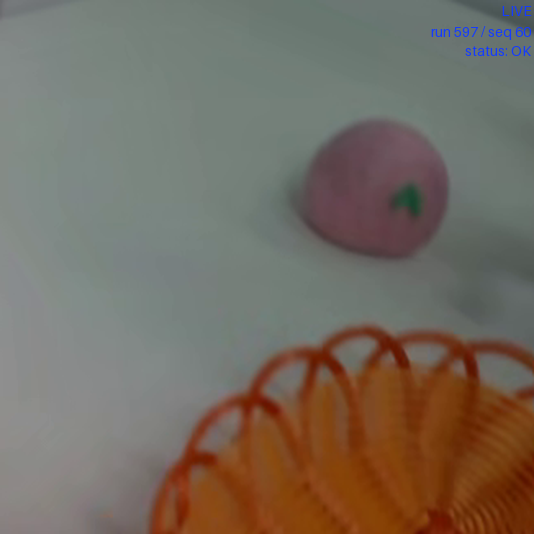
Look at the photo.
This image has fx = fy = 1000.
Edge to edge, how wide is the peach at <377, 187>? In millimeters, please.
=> Roughly 62 mm
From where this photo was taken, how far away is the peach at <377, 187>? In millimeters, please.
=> Roughly 419 mm
